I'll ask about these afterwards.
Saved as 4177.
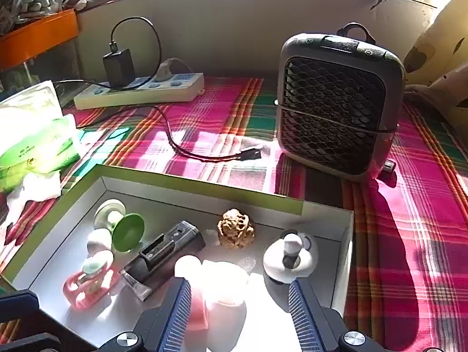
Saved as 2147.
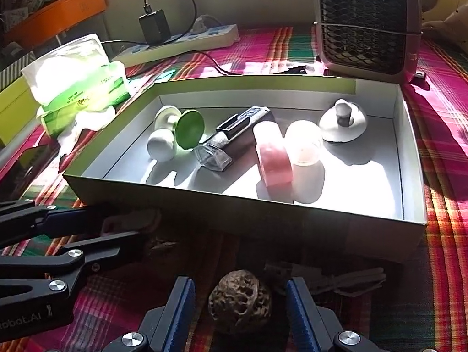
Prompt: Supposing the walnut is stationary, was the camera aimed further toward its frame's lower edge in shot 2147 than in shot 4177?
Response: no

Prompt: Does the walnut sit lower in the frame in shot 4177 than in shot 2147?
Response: no

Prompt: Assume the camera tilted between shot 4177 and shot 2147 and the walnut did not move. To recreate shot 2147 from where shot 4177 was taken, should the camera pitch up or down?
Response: up

